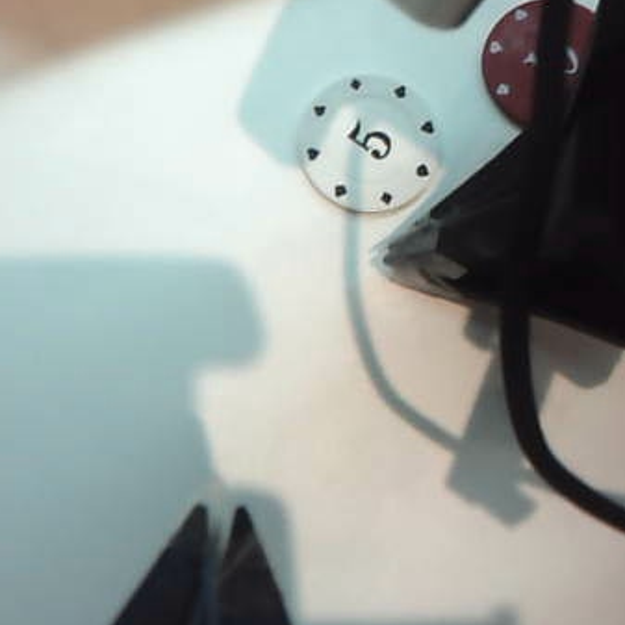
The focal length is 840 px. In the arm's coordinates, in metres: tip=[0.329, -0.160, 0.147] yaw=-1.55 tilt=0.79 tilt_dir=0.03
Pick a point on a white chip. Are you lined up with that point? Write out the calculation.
White chip: at (369, 132)
Where the gripper would land, going straight down: (259, 492)
Offset right in the image: about 0.027 m
Offset up in the image: about 0.094 m
Image right, in the arm's axes = (cos(yaw), sin(yaw)) = (cos(-1.55), sin(-1.55)) = (0.021, -1.000)
Image up, in the arm's axes = (-sin(yaw), cos(yaw)) = (1.000, 0.021)
Move = offset right * image right + offset up * image up = 0.027 * (0.021, -1.000) + 0.094 * (1.000, 0.021) = (0.095, -0.025) m
Goal = tip + move = (0.329, -0.160) + (0.095, -0.025) = (0.424, -0.185) m
Length of the move = sqrt(0.095^2 + (-0.025)^2) = 0.098 m
Lined up (within 0.02 m)? 0.098 >= 0.02, so no
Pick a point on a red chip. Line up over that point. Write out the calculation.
Red chip: at (510, 49)
Where the gripper would land, going straight down: (259, 492)
Offset right in the image: about 0.066 m
Offset up in the image: about 0.120 m
Image right, in the arm's axes = (cos(yaw), sin(yaw)) = (cos(-1.55), sin(-1.55)) = (0.021, -1.000)
Image up, in the arm's axes = (-sin(yaw), cos(yaw)) = (1.000, 0.021)
Move = offset right * image right + offset up * image up = 0.066 * (0.021, -1.000) + 0.120 * (1.000, 0.021) = (0.121, -0.063) m
Goal = tip + move = (0.329, -0.160) + (0.121, -0.063) = (0.450, -0.223) m
Length of the move = sqrt(0.121^2 + (-0.063)^2) = 0.136 m
Lined up before moving (within 0.02 m)? 0.136 >= 0.02, so no
